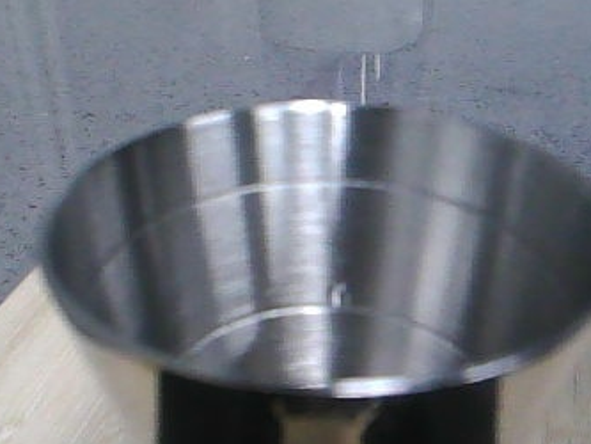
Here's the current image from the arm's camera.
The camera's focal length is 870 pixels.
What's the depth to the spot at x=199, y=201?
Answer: Depth: 3.8 in.
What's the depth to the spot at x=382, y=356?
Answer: Depth: 4.0 in.
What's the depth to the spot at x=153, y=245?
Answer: Depth: 3.7 in.
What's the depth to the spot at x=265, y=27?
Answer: Depth: 23.5 in.
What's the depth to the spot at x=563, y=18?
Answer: Depth: 24.0 in.
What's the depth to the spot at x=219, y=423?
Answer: Depth: 2.4 in.
